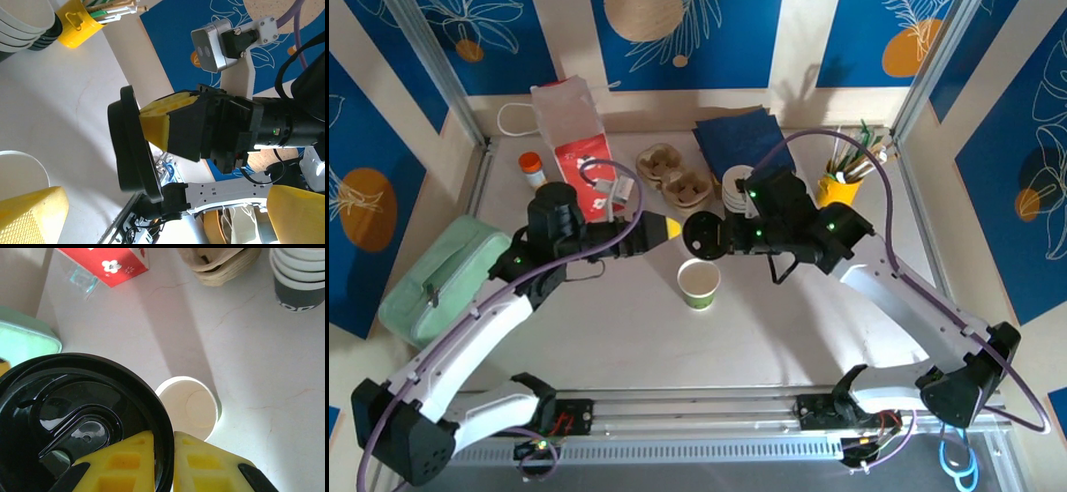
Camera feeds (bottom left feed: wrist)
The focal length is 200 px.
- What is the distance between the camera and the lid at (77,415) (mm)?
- 97 millimetres
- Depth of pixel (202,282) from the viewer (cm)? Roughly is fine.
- 32 centimetres
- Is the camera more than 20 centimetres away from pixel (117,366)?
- Nope
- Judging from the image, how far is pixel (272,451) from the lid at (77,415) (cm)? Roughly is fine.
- 29 centimetres
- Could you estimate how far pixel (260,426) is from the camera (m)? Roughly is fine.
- 0.30 metres
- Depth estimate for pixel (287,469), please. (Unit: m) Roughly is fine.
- 0.28 metres
